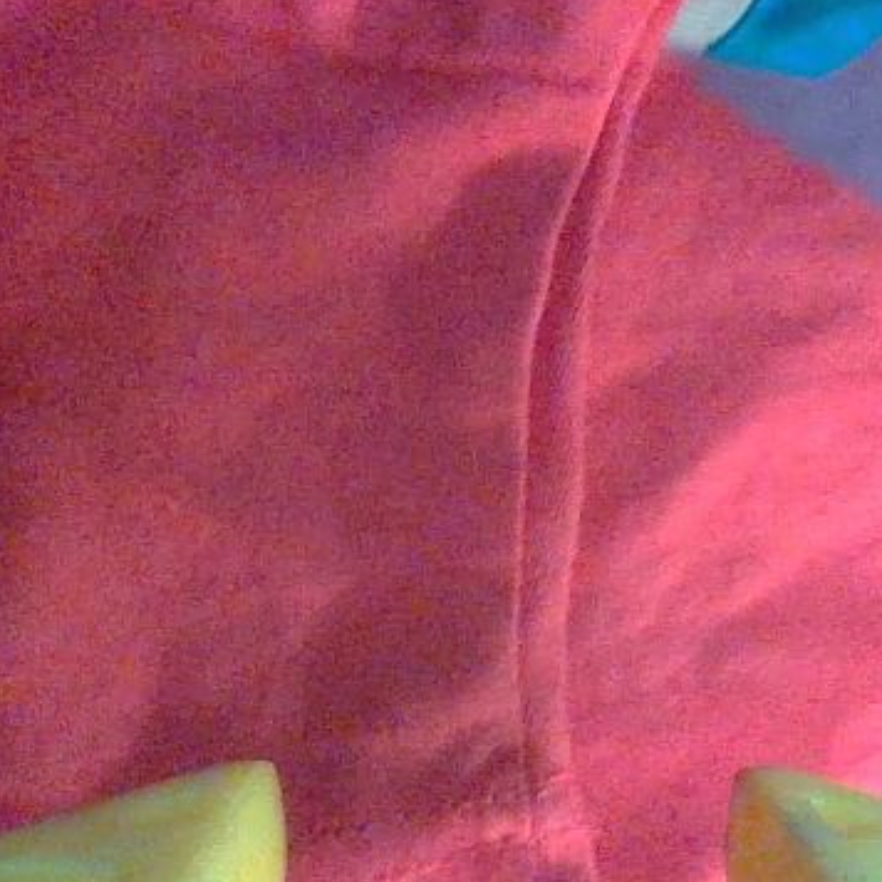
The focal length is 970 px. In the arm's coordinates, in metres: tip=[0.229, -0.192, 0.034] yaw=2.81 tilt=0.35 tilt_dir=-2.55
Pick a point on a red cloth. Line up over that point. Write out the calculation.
Red cloth: at (256, 335)
Spot straight below the gripper: (471, 737)
Gap right in the image ≈ -0.022 m
Gap up in the image ≈ 0.045 m
Image right, in the arm's axes = (cos(yaw), sin(yaw)) = (cos(2.81), sin(2.81)) = (-0.946, 0.326)
Image up, in the arm's axes = (-sin(yaw), cos(yaw)) = (-0.326, -0.946)
Move = gap right × image right + gap up × image up = -0.022 × (-0.946, 0.326) + 0.045 × (-0.326, -0.946) = (0.006, -0.050) m
New position = tip + move = (0.229, -0.192) + (0.006, -0.050) = (0.235, -0.242) m
Distance to move = √(0.006² + (-0.050)²) = 0.050 m
Lined up to begin with (within 0.02 m)? 0.050 ≥ 0.02, so no
